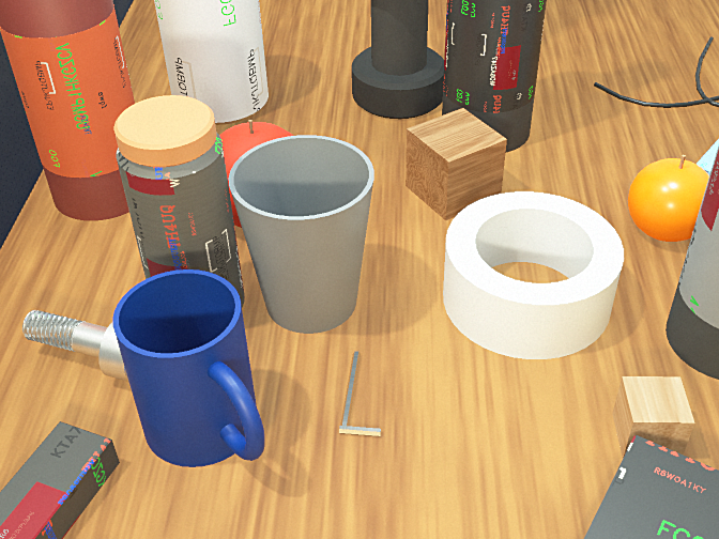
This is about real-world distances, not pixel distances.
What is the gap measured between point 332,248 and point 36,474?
0.668ft

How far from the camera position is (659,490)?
0.449 metres

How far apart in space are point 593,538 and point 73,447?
0.278 m

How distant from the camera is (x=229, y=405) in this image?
48.5cm

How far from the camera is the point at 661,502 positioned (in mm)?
444

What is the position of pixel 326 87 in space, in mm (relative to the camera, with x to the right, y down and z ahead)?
(-30, -168, 820)

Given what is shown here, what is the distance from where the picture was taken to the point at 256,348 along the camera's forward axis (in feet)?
1.881

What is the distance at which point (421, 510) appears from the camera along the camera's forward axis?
0.480 metres

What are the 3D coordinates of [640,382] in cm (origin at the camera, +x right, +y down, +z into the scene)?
(15.9, 6.4, 50.1)

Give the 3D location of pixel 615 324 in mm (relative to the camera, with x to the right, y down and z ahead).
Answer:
(169, 36, 582)

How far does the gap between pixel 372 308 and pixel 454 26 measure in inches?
9.31

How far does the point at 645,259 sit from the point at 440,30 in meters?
0.380

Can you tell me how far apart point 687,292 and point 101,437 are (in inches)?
13.89

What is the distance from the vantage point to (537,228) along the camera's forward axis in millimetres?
609

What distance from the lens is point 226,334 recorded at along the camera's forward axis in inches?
17.96

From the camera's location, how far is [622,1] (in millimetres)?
945

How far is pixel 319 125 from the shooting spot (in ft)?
2.529

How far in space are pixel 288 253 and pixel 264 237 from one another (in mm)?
17
